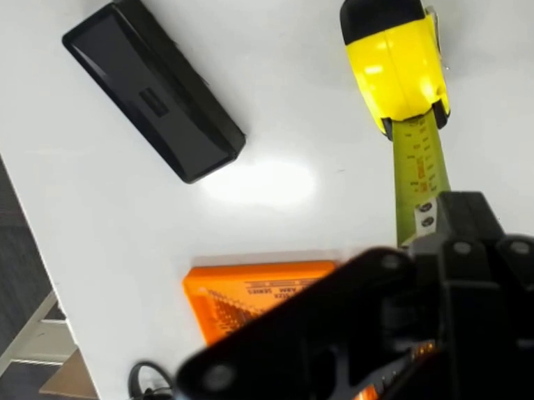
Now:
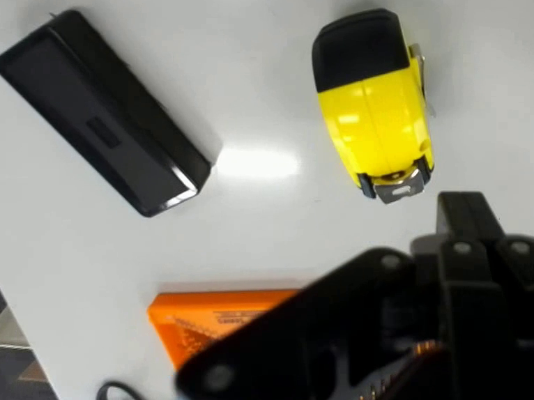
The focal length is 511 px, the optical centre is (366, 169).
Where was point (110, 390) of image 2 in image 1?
[141, 370]
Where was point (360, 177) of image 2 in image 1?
[384, 122]
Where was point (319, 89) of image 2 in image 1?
[347, 42]
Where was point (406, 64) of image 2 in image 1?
[422, 17]
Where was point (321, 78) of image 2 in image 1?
[348, 32]
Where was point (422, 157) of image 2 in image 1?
[439, 101]
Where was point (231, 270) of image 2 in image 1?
[261, 242]
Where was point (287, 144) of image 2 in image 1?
[315, 115]
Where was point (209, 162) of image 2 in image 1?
[244, 133]
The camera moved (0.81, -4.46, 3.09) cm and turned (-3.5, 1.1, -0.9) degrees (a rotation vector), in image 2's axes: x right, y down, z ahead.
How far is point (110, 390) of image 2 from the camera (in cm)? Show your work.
Match in image 1: (141, 370)
Lens distortion: small
Without the rotation = (141, 370) rotated by (3.5, -1.1, 0.9) degrees = (131, 333)
Parallax in y = 333 − 390 = -57 px
Pixels from centre = 333 − 169 = 164 px
Depth = (focal length × move down − pixels from centre × move ahead) ÷ parallax = (511 × (-4.46) − 164 × 3.09) ÷ (-57) = (-2279.06 − 506.76) ÷ (-57) = -2785.82 ÷ (-57) = 48.9 cm
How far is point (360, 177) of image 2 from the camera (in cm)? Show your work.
Match in image 1: (384, 122)
Lens distortion: small
Without the rotation = (384, 122) rotated by (3.5, -1.1, 0.9) degrees = (375, 91)
Parallax in y = 91 − 177 = -86 px
Pixels from centre = 91 − 169 = -78 px
Depth = (focal length × move down − pixels from centre × move ahead) ÷ parallax = (511 × (-4.46) − (-78) × 3.09) ÷ (-86) = (-2279.06 − (-241.02)) ÷ (-86) = -2038.04 ÷ (-86) = 23.7 cm
